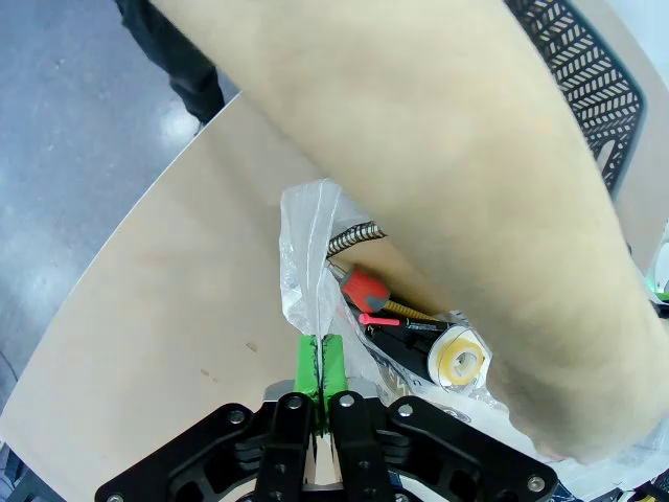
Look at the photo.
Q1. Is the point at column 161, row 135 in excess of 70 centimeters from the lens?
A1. Yes.

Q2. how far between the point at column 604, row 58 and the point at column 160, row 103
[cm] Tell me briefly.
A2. roughly 132.6 centimeters

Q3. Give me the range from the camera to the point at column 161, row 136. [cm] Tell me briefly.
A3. 119.9 centimeters, roughly.

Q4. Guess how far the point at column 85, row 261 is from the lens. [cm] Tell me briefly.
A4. 117.9 centimeters.

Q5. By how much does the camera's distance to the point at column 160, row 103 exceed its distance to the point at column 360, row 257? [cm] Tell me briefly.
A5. Roughly 80.9 centimeters farther from the camera.

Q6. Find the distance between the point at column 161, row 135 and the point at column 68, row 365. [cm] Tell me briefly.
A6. Straight line: 105.6 centimeters.

